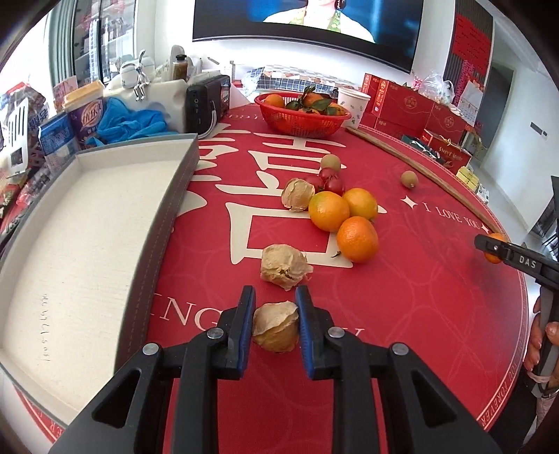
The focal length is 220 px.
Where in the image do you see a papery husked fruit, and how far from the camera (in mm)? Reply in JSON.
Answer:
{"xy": [276, 327], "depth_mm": 94}

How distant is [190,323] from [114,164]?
0.249 metres

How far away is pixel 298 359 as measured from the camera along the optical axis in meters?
0.114

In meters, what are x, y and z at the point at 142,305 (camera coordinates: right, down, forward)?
(-0.080, 0.040, 0.108)

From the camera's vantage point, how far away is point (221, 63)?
1247 mm

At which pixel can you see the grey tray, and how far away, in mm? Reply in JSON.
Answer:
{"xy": [150, 241], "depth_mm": 127}

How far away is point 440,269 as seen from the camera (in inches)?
6.66

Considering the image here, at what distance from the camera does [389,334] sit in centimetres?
12.7

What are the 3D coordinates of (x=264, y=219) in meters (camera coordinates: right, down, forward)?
(-0.008, -0.017, 0.189)

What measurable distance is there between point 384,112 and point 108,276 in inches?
61.21

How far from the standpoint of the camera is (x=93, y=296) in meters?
0.116

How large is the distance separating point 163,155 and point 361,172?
261mm

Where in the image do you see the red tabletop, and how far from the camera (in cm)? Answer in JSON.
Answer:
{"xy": [419, 314], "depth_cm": 13.7}

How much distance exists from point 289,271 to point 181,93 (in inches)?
11.82

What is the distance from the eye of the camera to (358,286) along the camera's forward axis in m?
0.153

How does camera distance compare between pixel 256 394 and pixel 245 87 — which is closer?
pixel 256 394

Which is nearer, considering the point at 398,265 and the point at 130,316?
the point at 130,316

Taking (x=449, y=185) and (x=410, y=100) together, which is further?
(x=410, y=100)

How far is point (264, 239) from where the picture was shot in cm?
17.5

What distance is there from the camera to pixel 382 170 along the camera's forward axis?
0.286 m
